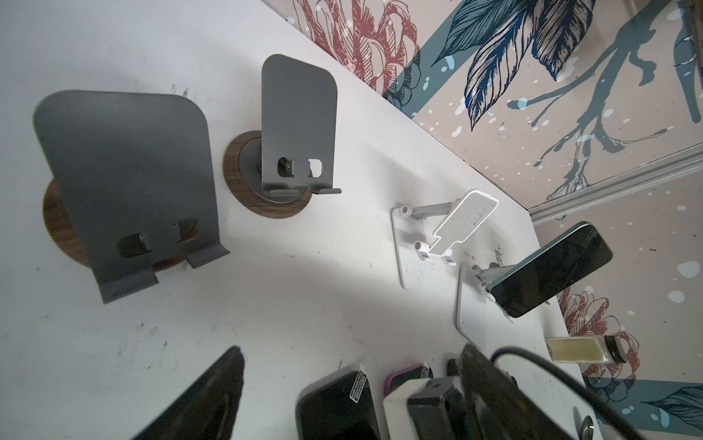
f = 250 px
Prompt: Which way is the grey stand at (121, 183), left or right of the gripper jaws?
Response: left

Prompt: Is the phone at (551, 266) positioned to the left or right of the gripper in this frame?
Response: right

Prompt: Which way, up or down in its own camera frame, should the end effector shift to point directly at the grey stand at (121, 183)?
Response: up

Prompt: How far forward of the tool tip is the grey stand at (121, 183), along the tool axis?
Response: 0.060 metres

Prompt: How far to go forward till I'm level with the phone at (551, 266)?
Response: 0.200 metres

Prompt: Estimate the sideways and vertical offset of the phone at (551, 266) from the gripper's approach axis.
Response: right: 0.267 metres / down: 0.116 metres

